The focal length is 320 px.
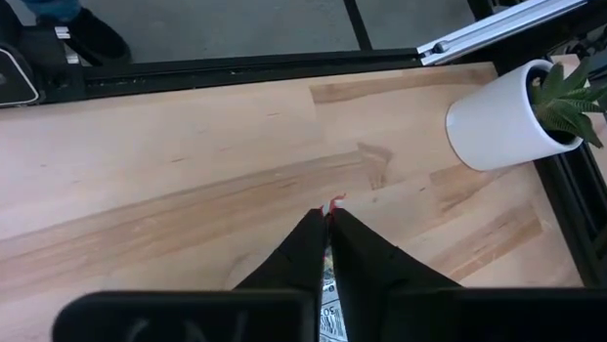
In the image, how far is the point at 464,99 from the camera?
287mm

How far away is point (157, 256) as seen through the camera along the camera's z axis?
0.175 metres

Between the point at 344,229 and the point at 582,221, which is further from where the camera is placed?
the point at 582,221

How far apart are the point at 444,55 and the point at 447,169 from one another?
109 millimetres

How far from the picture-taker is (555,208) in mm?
326

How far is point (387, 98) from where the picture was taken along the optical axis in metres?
0.273

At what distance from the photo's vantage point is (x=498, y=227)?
11.41 inches

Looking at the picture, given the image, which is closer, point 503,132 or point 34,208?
point 34,208

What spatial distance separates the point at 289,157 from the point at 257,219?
0.049 meters

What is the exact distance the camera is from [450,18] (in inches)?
13.62

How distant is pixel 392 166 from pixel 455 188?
0.224ft

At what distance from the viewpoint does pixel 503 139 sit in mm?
250

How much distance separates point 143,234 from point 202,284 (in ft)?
0.143

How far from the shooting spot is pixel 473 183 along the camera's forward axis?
290mm

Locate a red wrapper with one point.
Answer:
(332,204)

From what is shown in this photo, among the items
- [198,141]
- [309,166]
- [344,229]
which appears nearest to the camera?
[344,229]

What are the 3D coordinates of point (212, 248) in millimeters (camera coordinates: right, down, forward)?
(-54, 46, 187)

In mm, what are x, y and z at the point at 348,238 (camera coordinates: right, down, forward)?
(11, 17, 81)

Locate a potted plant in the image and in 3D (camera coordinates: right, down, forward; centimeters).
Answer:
(526, 108), at (16.0, -4.4, 22.6)
